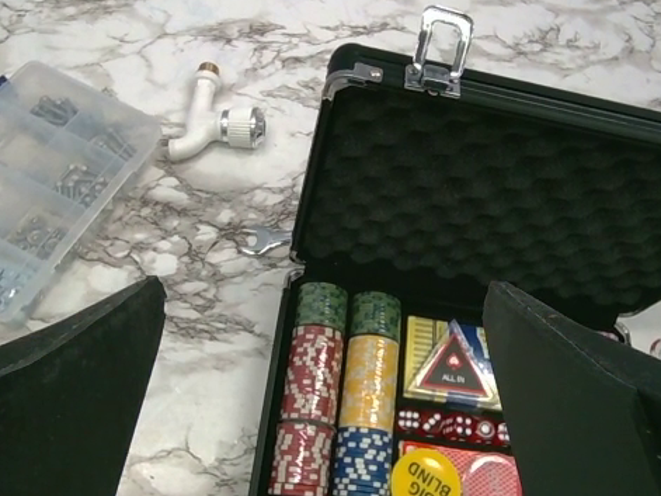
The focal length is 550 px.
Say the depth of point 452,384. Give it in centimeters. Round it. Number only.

42

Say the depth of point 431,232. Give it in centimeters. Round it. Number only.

40

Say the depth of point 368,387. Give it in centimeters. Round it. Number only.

40

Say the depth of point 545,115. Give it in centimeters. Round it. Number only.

27

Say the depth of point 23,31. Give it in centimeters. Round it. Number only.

55

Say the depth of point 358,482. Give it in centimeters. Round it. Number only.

37

